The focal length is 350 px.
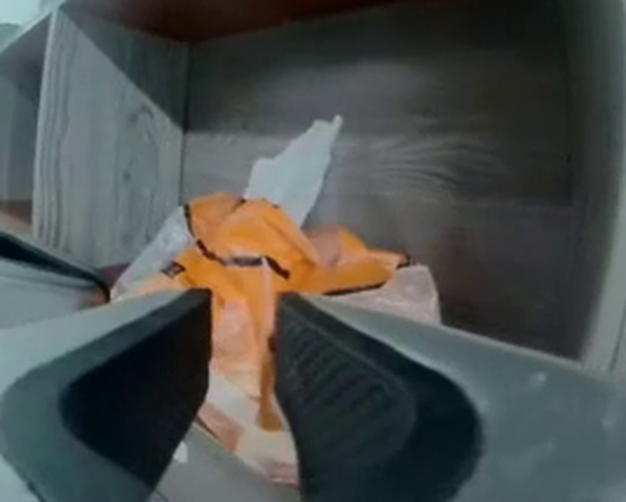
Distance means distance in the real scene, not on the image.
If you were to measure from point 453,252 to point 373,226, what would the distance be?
0.048 metres

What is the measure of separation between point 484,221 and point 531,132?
0.169ft

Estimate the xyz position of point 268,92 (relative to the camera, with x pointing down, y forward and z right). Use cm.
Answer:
(-11.5, 24.2, -3.1)

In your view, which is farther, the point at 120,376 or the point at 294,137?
the point at 294,137

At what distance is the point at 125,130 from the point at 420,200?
22.6 centimetres

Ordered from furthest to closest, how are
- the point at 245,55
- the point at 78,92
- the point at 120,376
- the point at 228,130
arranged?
the point at 228,130
the point at 245,55
the point at 78,92
the point at 120,376

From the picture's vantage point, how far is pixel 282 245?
0.140 m

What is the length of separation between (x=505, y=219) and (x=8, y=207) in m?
0.538

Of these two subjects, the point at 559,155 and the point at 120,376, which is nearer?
the point at 120,376

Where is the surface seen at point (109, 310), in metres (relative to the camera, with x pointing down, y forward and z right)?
(0.019, 0.088, -0.052)

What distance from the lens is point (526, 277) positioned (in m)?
0.183

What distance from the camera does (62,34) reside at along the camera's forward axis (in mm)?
177

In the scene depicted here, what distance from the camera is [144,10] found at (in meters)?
0.189

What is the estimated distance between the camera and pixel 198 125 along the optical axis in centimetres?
28.7

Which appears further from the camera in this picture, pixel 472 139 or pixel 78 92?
pixel 78 92

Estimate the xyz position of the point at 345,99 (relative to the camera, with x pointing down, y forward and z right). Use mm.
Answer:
(-94, 212, 23)

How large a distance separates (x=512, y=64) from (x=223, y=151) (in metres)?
0.215

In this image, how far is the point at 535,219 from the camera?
6.89 inches

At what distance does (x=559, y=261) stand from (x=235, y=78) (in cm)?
25.0

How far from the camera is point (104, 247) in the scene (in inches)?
10.33

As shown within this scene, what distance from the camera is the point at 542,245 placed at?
0.577 feet

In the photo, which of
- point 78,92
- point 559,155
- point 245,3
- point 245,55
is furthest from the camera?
point 245,55

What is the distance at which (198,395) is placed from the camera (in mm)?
112
